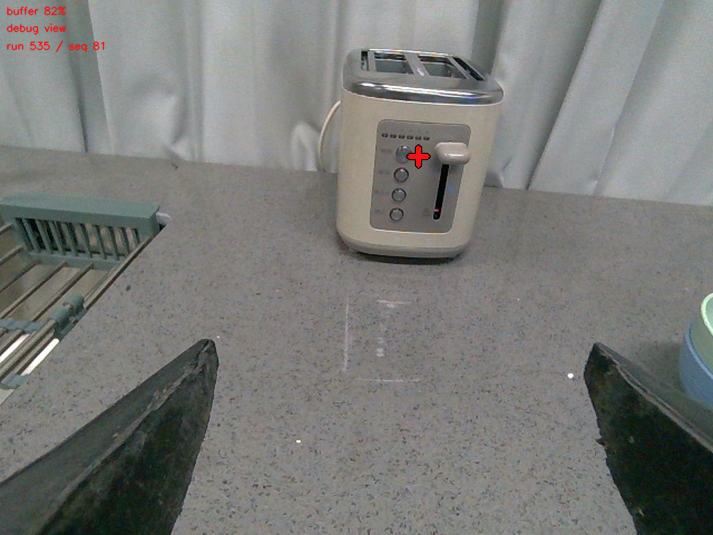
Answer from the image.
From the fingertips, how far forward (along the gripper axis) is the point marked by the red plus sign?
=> 34.0 centimetres.
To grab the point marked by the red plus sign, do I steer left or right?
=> Right.
